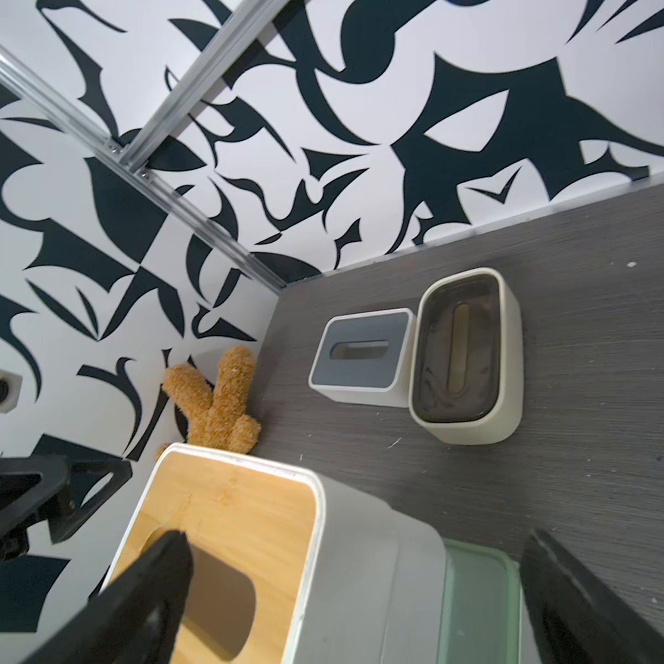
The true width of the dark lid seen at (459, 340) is 10.4 cm.
